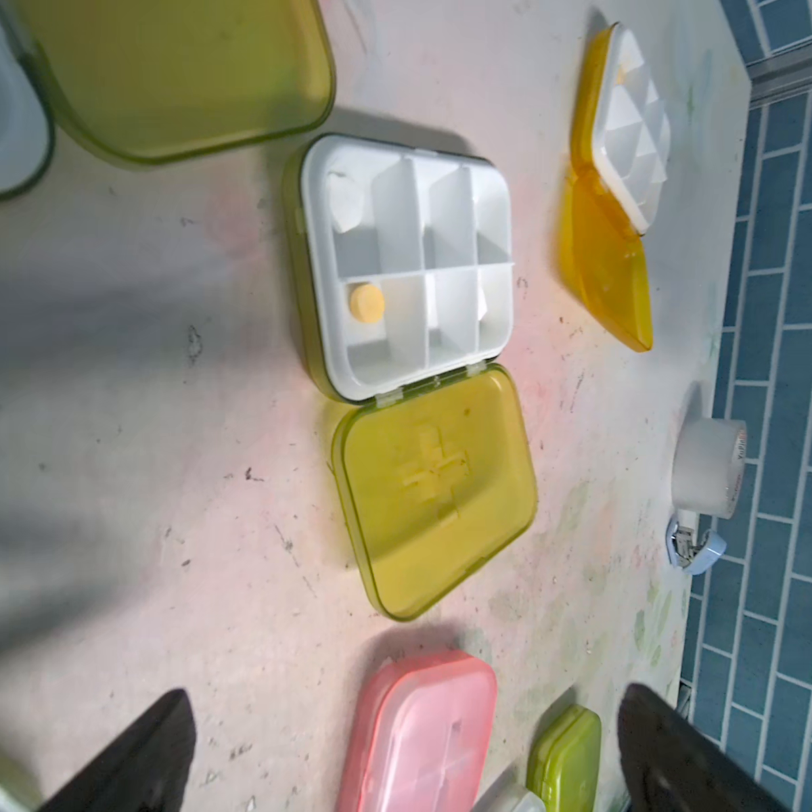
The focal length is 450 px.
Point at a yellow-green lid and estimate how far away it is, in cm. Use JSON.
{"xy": [170, 80], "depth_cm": 10.3}
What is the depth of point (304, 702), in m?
0.16
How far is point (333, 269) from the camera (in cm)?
12.9
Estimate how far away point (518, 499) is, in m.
0.23
